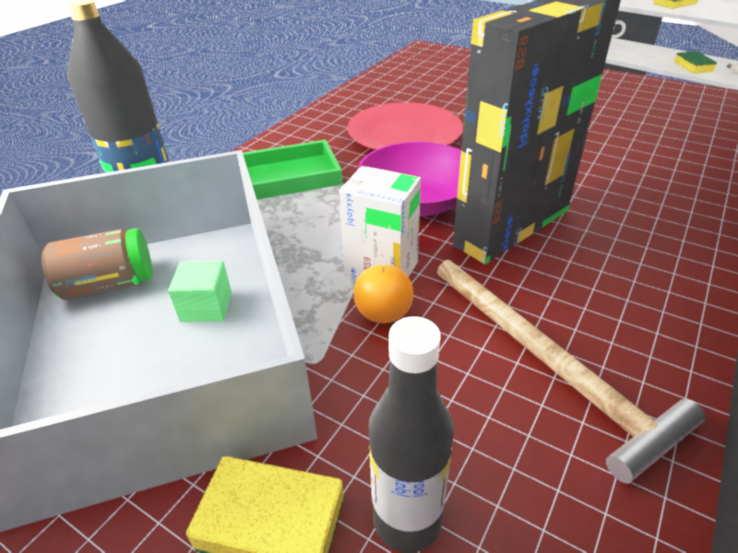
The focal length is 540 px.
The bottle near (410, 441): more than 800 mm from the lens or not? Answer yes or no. no
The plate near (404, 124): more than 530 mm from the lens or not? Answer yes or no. yes
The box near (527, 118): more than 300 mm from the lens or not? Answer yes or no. yes
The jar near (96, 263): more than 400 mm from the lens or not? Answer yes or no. yes
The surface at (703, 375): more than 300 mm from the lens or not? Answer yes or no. yes
